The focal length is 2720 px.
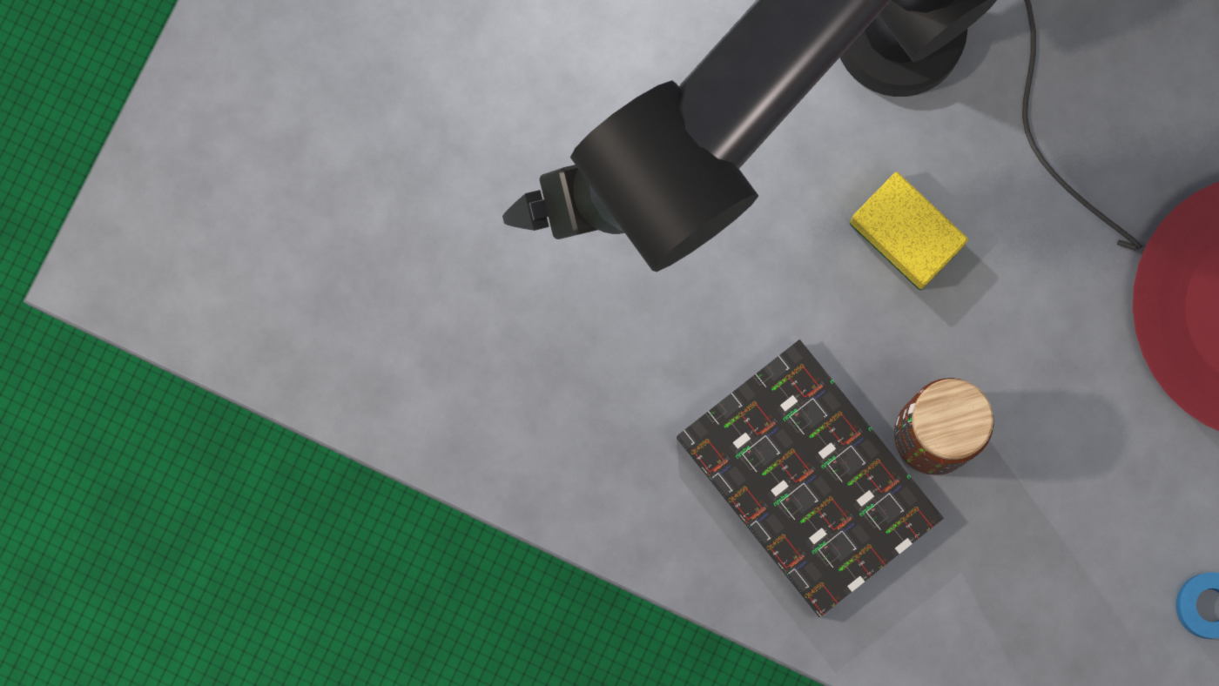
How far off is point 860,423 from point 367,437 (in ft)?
1.544

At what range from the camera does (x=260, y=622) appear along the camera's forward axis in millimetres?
3476

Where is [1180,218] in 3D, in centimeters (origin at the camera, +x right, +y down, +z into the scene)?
(54.8, -11.9, 261.2)

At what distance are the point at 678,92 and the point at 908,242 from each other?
653mm

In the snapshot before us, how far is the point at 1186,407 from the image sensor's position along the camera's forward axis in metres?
2.583

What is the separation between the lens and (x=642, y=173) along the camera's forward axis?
1.957 m

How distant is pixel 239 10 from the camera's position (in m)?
2.657

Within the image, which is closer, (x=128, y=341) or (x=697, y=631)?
(x=128, y=341)

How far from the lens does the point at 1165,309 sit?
261.0 cm

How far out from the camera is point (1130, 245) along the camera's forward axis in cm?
262.4

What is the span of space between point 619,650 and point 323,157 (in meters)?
1.054

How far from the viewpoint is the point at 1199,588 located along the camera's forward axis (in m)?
2.565

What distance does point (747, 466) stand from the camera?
8.430ft

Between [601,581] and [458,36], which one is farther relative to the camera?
[601,581]

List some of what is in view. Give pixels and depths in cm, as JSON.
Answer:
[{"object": "book", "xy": [809, 478], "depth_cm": 256.8}]

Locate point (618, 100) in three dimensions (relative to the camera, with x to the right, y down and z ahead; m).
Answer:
(0.009, -0.236, 2.647)

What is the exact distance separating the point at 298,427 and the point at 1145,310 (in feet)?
2.683
